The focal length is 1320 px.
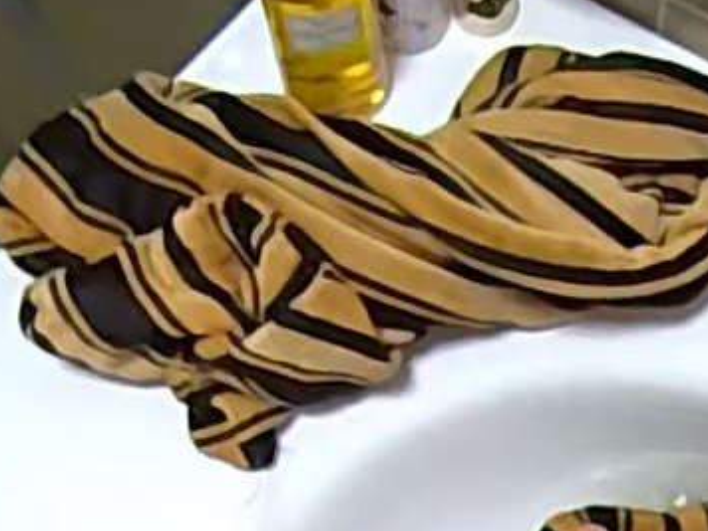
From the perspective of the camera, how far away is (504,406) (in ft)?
2.154

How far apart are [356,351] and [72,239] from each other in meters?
0.152

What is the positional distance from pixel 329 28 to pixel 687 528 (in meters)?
0.306

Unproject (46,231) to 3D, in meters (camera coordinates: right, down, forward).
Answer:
(-0.144, -0.016, 0.638)

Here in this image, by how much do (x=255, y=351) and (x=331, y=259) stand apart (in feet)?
0.166

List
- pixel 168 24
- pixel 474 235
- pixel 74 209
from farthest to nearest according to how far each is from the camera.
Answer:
pixel 168 24, pixel 74 209, pixel 474 235

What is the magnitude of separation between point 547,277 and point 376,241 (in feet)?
0.248

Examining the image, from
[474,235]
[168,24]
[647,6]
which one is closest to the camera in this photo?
[474,235]

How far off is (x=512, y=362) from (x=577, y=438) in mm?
59

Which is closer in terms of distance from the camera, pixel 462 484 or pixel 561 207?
pixel 561 207

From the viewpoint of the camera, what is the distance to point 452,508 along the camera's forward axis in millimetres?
650

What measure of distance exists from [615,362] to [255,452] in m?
0.187

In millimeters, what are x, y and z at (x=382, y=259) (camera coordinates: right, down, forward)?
(13, -3, 581)

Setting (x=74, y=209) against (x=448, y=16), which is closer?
(x=74, y=209)

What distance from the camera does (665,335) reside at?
653mm

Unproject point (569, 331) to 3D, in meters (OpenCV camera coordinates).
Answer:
(0.107, 0.033, 0.652)

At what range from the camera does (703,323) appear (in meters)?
0.650

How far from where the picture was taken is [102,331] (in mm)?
583

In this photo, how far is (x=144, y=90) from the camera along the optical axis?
2.118 ft

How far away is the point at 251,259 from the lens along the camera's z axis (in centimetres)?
58.3

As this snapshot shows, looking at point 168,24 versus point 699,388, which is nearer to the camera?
point 699,388

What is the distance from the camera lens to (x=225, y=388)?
1.965 feet

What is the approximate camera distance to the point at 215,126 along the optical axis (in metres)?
0.615
